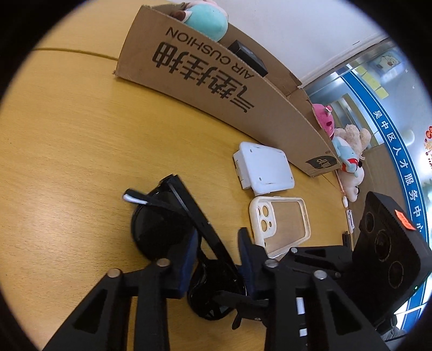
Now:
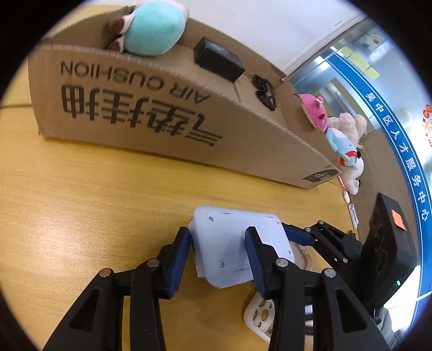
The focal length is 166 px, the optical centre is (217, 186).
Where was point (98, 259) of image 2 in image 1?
[151, 164]
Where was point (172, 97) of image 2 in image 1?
[231, 71]
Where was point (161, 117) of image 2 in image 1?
[220, 82]
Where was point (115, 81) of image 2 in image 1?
[201, 52]
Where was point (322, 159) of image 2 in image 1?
[324, 144]
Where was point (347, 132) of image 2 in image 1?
[351, 143]
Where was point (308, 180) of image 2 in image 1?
[311, 164]
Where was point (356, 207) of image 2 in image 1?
[353, 213]
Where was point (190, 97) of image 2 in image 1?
[242, 73]
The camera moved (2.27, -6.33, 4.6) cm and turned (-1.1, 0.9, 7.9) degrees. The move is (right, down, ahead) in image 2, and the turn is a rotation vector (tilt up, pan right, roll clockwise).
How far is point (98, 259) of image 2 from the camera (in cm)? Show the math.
In image 1: (151, 164)
Lens distortion: too large to triangulate
Estimated depth: about 8.5 cm
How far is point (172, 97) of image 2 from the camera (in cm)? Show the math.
In image 1: (231, 71)
Lens distortion: too large to triangulate
Estimated depth: about 8.5 cm
